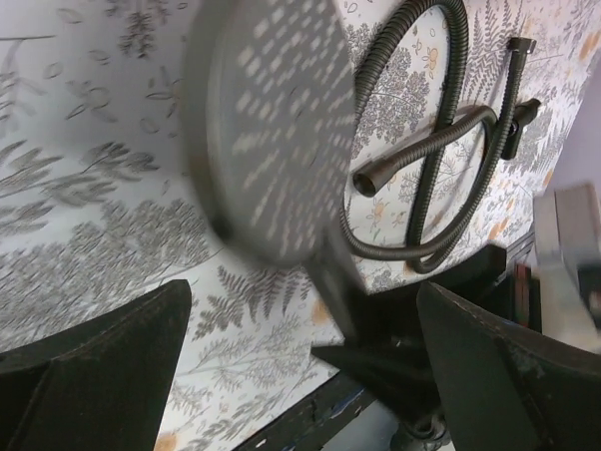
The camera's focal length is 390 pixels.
Input: Suppose the disc at column 268, row 99 stays put and the hose at column 458, row 39 gets nudged toward it. Seen from the camera, does the hose at column 458, row 39 slide right or left?
Output: Left
Input: If they were matching objects, which would take up fewer pixels in this wrist-camera shot, the disc at column 268, row 99 or the hose at column 458, row 39?
Output: The hose
Input: From the camera's viewpoint, on which side of the hose at column 458, row 39 is the disc at column 268, row 99 located: left or right?
Output: Left
